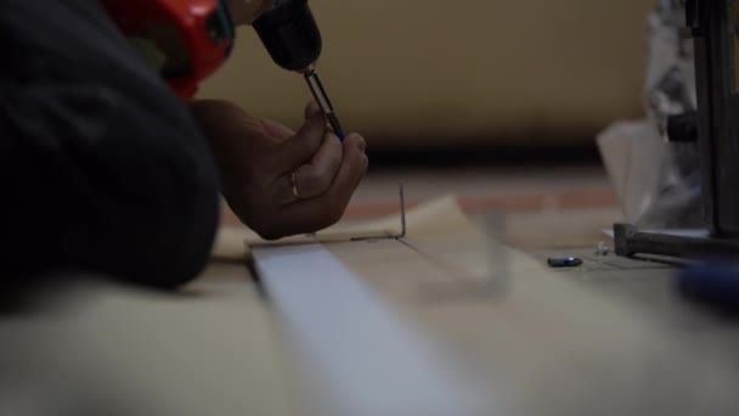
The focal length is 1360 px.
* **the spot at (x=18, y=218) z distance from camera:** 592 mm
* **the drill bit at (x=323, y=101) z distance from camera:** 861 mm
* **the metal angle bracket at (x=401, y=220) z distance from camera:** 956 mm
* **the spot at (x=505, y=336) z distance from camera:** 576 mm
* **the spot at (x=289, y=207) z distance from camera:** 827 mm
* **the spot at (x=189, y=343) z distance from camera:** 613 mm
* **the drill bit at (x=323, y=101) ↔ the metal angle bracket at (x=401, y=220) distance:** 132 mm
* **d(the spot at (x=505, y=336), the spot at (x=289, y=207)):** 278 mm
